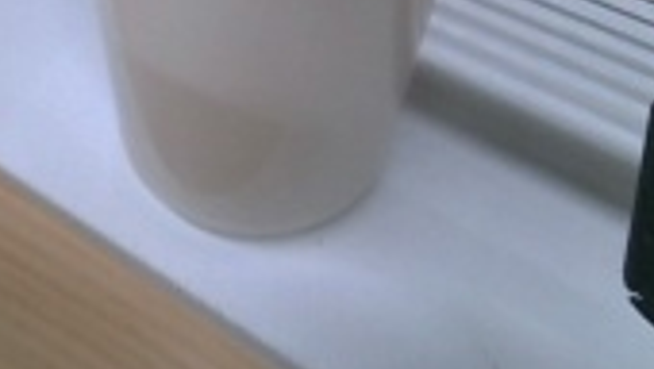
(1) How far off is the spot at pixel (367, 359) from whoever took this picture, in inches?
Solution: ~7.0 inches
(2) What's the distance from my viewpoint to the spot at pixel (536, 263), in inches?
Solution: ~7.7 inches
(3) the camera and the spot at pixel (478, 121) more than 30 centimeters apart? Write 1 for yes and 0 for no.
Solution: 0
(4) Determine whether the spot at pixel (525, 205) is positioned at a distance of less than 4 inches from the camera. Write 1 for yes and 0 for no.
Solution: 0
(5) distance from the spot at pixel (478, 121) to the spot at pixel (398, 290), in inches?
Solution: ~2.1 inches
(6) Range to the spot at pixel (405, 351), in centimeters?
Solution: ~18.1 centimeters
